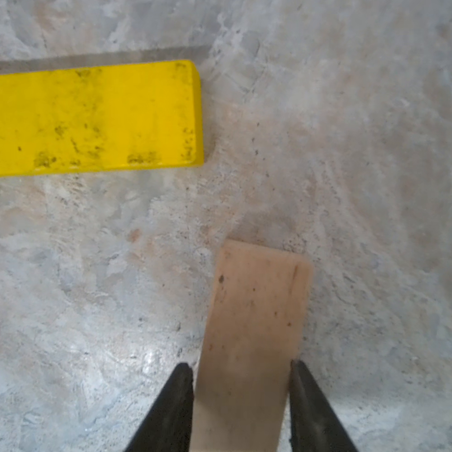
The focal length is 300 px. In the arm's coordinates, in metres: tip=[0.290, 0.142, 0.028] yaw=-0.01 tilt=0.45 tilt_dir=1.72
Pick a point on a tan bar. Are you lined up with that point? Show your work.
Tan bar: at (257, 313)
Spot straight below the gripper: (238, 374)
Error right in the picture ~ 0.006 m
Error up in the picture ~ 0.017 m
Picture right, in the arm's axes = (cos(yaw), sin(yaw)) = (cos(-0.01), sin(-0.01)) = (1.000, -0.010)
Picture up, in the arm's axes = (-sin(yaw), cos(yaw)) = (0.010, 1.000)
Move = error right * picture right + error up * picture up = 0.006 * (1.000, -0.010) + 0.017 * (0.010, 1.000) = (0.006, 0.017) m
New position = tip + move = (0.290, 0.142) + (0.006, 0.017) = (0.296, 0.159) m
Length of the move = sqrt(0.006**2 + 0.017**2) = 0.018 m
Lined up (within 0.02 m)? 0.018 < 0.02, so yes
